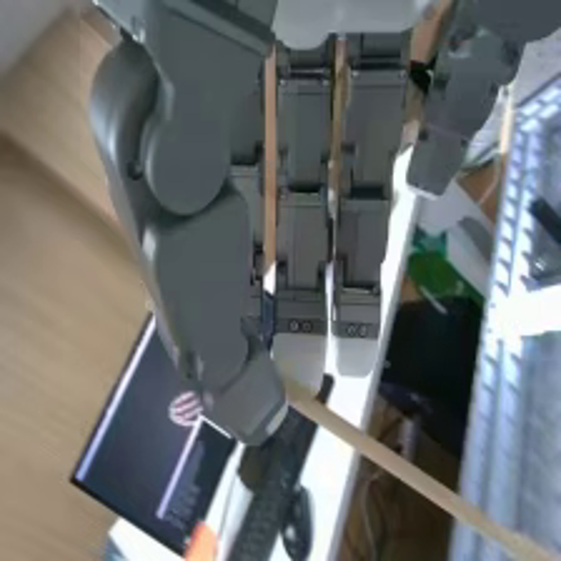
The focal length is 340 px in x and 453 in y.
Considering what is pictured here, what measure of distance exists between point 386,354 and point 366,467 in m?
0.750

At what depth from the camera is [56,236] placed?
2.367m

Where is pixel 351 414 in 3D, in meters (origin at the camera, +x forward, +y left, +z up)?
(0.661, -0.130, -0.197)

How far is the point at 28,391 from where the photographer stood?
7.093 ft

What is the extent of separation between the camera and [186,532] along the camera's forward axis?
0.847m

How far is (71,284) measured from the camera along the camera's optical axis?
2361 mm

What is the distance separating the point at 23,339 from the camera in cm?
219.8

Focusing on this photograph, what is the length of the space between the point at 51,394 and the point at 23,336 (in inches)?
13.07

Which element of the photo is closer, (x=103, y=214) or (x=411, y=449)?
(x=411, y=449)

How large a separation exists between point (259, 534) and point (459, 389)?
552 mm

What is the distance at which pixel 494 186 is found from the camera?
1745 mm

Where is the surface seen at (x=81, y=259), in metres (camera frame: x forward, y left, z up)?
(2.411, 1.434, 0.105)

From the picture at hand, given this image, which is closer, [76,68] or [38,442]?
[38,442]

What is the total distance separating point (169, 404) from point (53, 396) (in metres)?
1.815

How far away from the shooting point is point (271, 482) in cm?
78.9

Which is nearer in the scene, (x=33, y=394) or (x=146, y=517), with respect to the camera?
(x=146, y=517)

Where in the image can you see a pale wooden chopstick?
(411, 474)

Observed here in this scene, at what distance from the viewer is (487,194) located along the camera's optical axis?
69.71 inches
